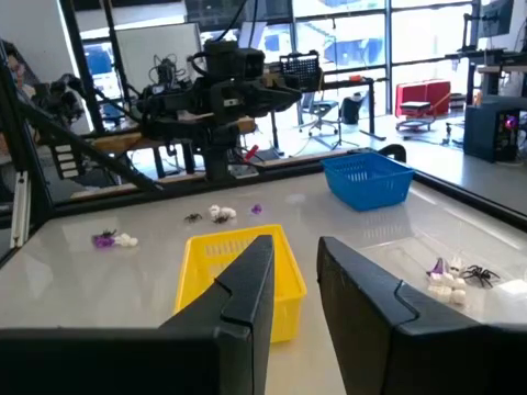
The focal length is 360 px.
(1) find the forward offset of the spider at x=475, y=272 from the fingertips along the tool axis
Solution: 0.233 m
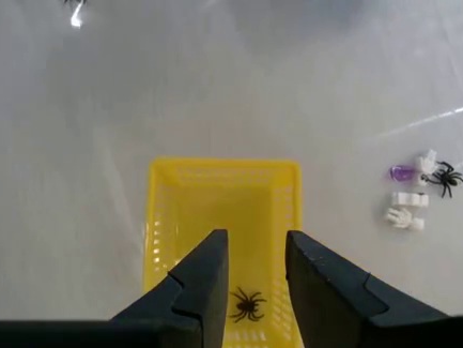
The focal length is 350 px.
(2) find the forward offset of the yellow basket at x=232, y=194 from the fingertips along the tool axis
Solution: 0.193 m
